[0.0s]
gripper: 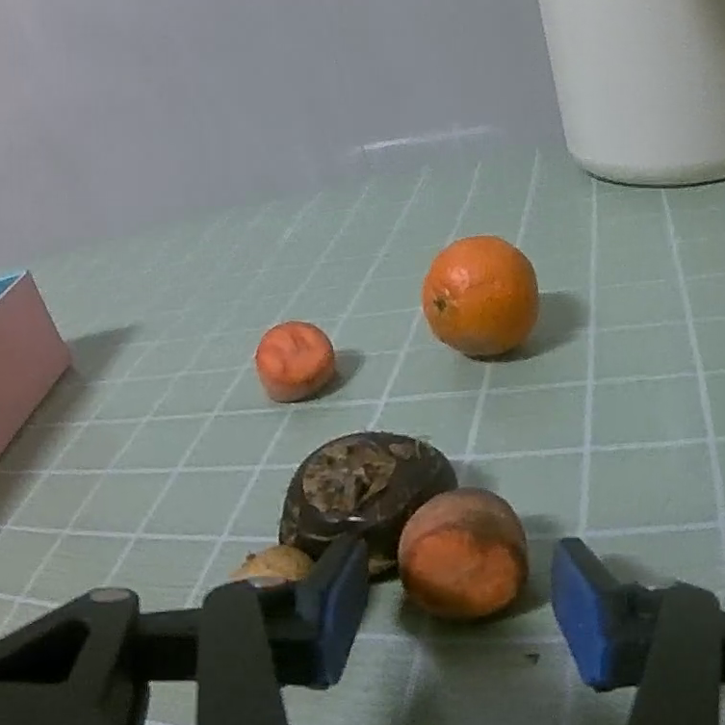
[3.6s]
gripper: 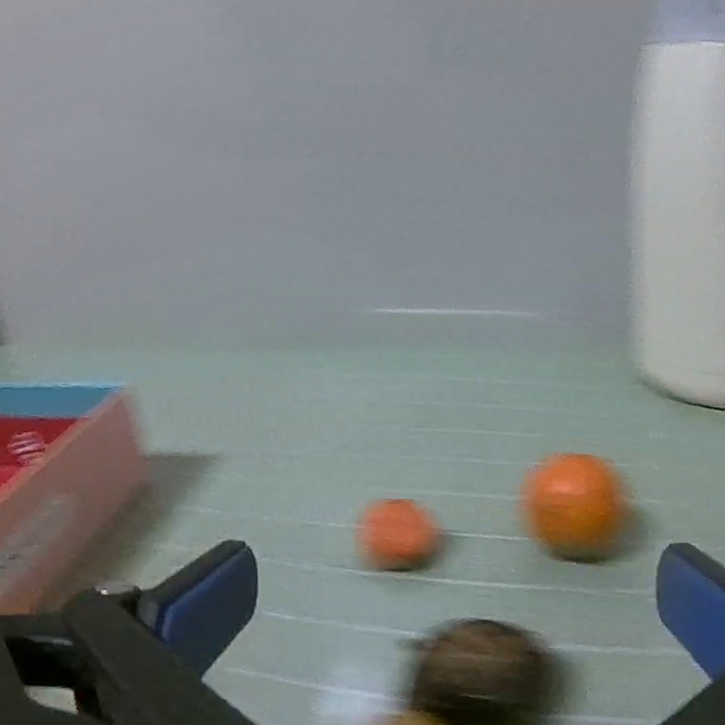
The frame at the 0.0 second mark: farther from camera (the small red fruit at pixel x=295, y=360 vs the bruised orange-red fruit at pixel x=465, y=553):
the small red fruit
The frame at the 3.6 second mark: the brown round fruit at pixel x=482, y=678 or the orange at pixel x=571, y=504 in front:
the brown round fruit
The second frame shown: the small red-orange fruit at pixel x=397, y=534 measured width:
37 mm
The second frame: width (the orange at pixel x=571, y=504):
45 mm
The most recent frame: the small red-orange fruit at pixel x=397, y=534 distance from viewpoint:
292 mm
